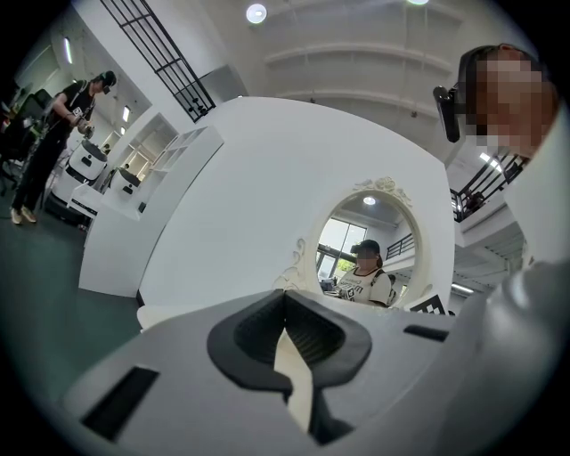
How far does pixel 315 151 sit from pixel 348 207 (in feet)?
1.586

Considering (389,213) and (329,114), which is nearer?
(389,213)

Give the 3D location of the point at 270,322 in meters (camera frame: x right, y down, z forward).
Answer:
(-0.010, 0.072, 0.085)

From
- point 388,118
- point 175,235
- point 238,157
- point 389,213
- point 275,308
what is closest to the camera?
point 275,308

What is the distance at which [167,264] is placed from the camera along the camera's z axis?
85.6cm

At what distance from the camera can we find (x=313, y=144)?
890mm

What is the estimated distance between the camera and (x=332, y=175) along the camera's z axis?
73.0cm

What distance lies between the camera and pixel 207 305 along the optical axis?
2.069 ft

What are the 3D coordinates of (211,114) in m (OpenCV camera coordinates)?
(-1.676, -2.589, 2.366)

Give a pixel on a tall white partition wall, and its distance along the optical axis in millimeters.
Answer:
(294, 178), 800 millimeters

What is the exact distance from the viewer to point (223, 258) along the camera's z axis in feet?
2.362

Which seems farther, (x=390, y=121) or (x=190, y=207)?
(x=390, y=121)

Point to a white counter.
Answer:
(110,244)

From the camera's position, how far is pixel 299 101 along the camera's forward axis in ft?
4.344

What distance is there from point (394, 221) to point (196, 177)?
165.3 cm

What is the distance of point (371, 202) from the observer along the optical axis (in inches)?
24.00

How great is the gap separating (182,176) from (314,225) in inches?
51.18

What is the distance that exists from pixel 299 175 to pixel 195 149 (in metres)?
1.105

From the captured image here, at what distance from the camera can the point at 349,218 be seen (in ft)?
2.062
